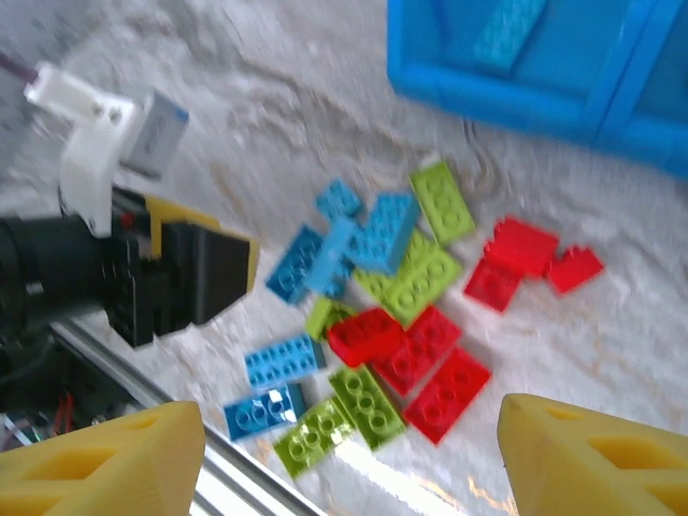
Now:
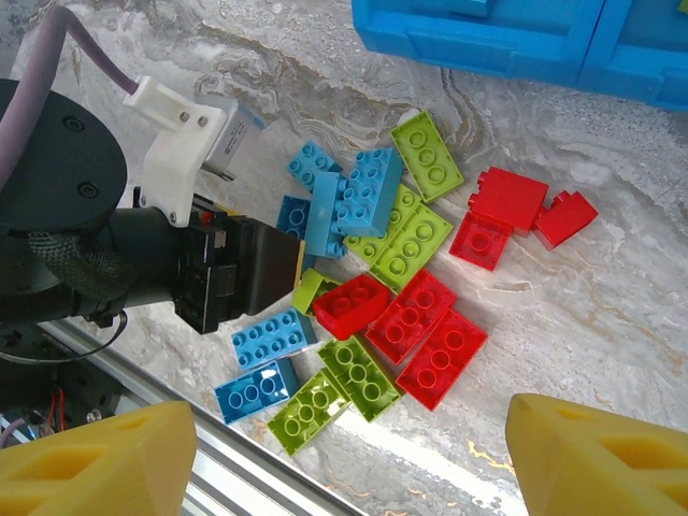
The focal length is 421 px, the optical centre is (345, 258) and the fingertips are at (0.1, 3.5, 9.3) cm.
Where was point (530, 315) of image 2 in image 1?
[535, 359]
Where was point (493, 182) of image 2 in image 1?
[507, 229]
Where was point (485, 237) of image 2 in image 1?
[496, 281]
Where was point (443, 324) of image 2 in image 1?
[450, 360]
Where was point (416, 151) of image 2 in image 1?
[431, 195]
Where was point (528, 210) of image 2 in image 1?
[539, 258]
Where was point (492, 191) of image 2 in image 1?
[506, 238]
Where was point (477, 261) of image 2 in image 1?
[488, 304]
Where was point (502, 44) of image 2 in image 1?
[523, 103]
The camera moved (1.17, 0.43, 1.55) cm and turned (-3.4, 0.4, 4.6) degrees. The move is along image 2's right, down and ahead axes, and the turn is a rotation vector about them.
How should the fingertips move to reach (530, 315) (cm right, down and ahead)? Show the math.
In image 1: (535, 359)
Lens distortion: small
With the camera's turn undone = (535, 359) rotated by (3.4, -0.4, -4.6) degrees = (536, 318)
Shift in x = 536 - 530 = 6 px, too small to triangulate
Estimated depth: about 28.5 cm
Right of the camera = (x - centre x) * depth / focal length = (530 - 345) * 28.5 / 421 = 12.5 cm
Down from the camera = (y - centre y) * depth / focal length = (315 - 258) * 28.5 / 421 = 3.9 cm
From the fingertips = (right, down, depth) - fingertips = (12.5, 3.9, 28.5) - (0.1, 3.5, 9.3) = (12.4, 0.4, 19.2) cm
Would closing now pinch that exact spot? no
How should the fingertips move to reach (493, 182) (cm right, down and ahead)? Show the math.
In image 1: (507, 229)
Lens distortion: small
With the camera's turn undone = (507, 229) rotated by (3.4, -0.4, -4.6) degrees = (501, 191)
Shift in y = 191 - 182 = 9 px, too small to triangulate
Estimated depth: about 27.3 cm
Right of the camera = (x - centre x) * depth / focal length = (493 - 345) * 27.3 / 421 = 9.6 cm
Down from the camera = (y - centre y) * depth / focal length = (182 - 258) * 27.3 / 421 = -4.9 cm
From the fingertips = (right, down, depth) - fingertips = (9.6, -4.9, 27.3) - (0.1, 3.5, 9.3) = (9.5, -8.4, 18.0) cm
Would closing now pinch that exact spot? no
